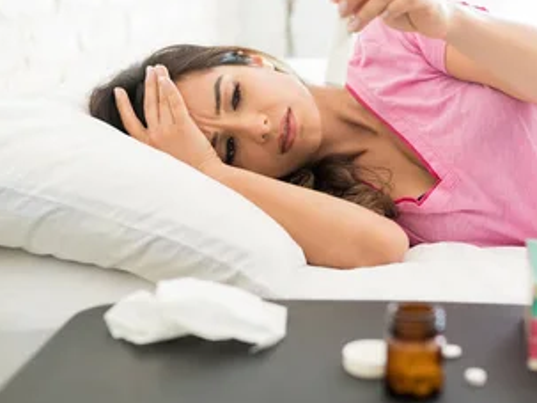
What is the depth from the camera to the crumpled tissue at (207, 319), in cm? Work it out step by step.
Edge pixels: (105, 313), (287, 322)
Real size across the line of sight ~ 14.9 cm
Size in pixels = sqrt((287 - 105)**2 + (322 - 313)**2) = 182 px
Focal length ~ 1010 px
Distance from the camera = focal length * real size / size in pixels = 1010 * 14.9 / 182 = 82.7 cm
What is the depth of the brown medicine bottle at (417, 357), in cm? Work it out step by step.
Edge pixels: (414, 302), (414, 400)
Real size across the line of sight ~ 6.9 cm
Size in pixels = 400 - 302 = 98 px
Distance from the camera = focal length * real size / size in pixels = 1010 * 6.9 / 98 = 71.1 cm
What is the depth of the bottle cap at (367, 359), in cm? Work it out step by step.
Edge pixels: (341, 358), (386, 358)
Real size across the line of sight ~ 3.4 cm
Size in pixels = 386 - 341 = 45 px
Distance from the camera = focal length * real size / size in pixels = 1010 * 3.4 / 45 = 76.3 cm
